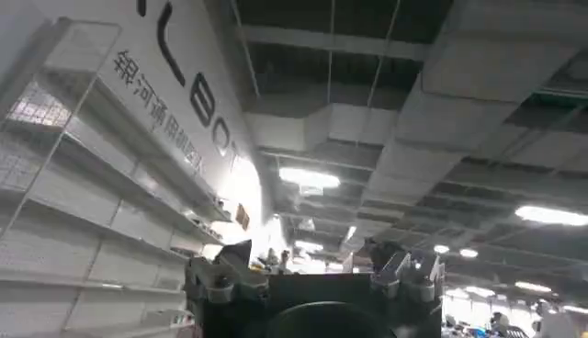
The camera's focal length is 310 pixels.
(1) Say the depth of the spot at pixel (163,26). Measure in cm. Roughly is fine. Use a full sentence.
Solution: Relative to the camera, the spot at pixel (163,26) sits at a depth of 233cm.
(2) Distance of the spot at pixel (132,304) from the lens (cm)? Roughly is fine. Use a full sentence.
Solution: Along the camera's viewing axis, the spot at pixel (132,304) is 243cm out.
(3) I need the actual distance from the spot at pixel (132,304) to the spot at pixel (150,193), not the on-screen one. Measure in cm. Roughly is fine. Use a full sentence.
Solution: A string stretched from the spot at pixel (132,304) to the spot at pixel (150,193) would measure 106cm.
